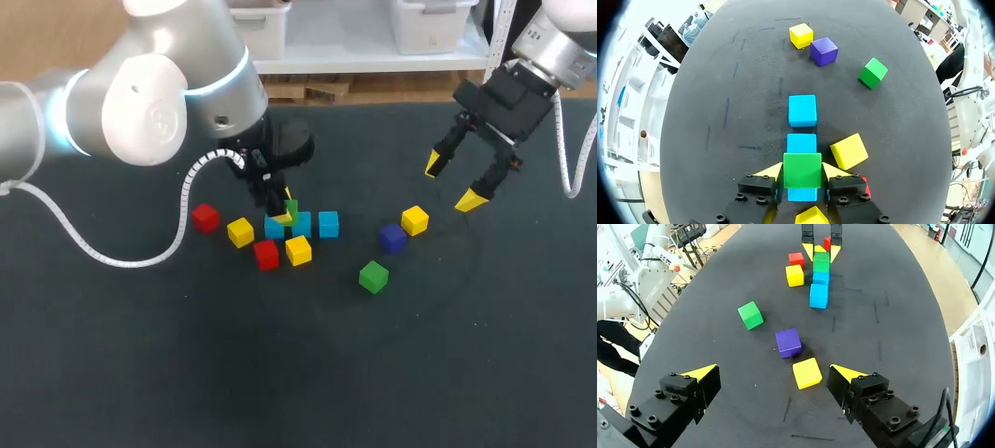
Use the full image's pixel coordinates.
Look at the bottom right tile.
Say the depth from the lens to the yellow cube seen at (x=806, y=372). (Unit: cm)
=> Approximately 17.2 centimetres.
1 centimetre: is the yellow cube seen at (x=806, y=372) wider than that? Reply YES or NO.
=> YES.
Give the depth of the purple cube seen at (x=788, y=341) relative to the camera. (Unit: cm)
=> Approximately 20.0 centimetres.
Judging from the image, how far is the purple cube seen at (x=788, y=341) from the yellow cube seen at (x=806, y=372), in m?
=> Approximately 0.049 metres.
